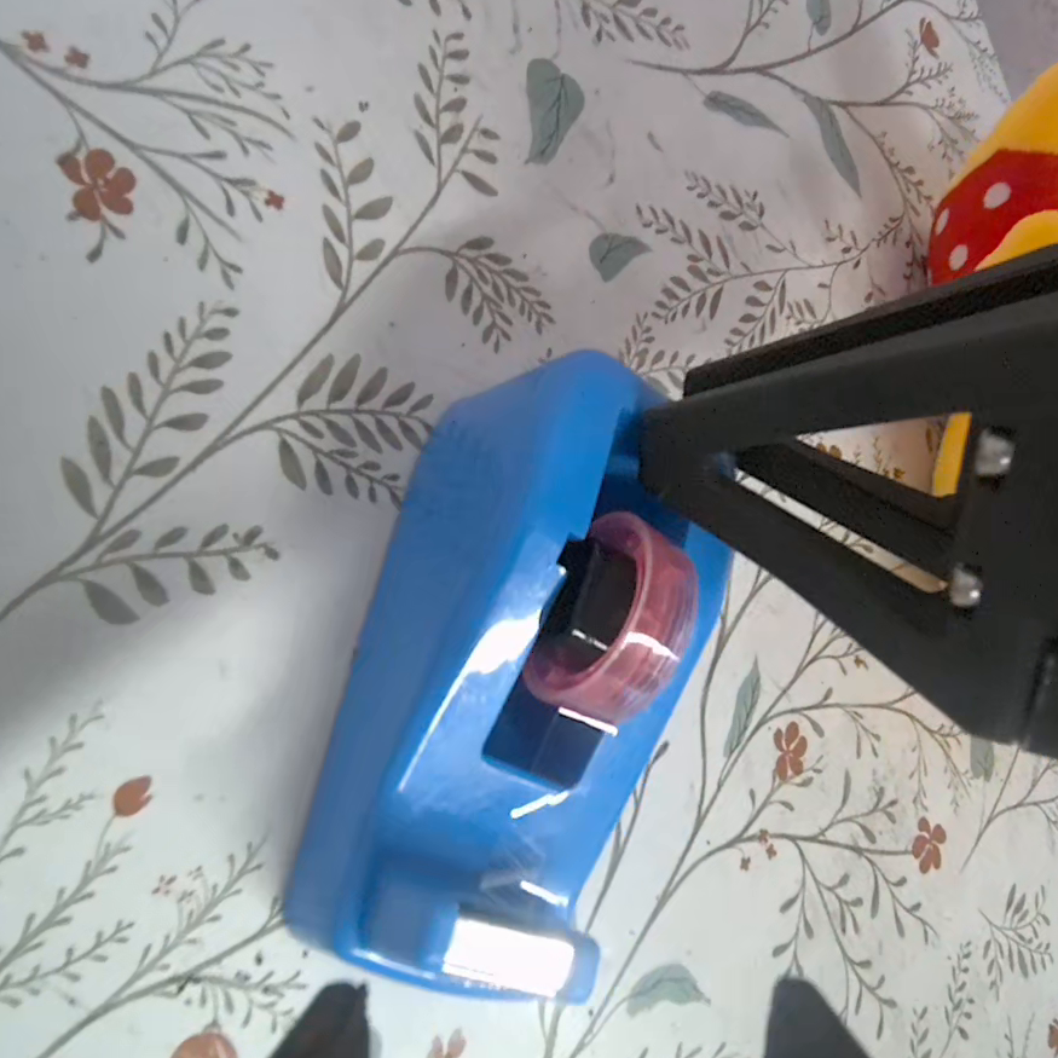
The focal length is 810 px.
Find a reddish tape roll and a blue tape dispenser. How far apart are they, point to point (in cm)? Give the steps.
Reddish tape roll: at (607, 688), depth: about 14.8 cm
Blue tape dispenser: at (550, 588), depth: about 14.7 cm
Offset across the image: about 2.0 cm
Depth offset = 14.8 - 14.7 = 0.1 cm
Straight-line distance = sqrt(offset across the image^2 + depth offset^2) = sqrt(2.0^2 + 0.1^2) = 2.0 cm
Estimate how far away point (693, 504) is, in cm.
15.3
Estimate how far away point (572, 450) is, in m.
0.149
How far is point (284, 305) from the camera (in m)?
0.162
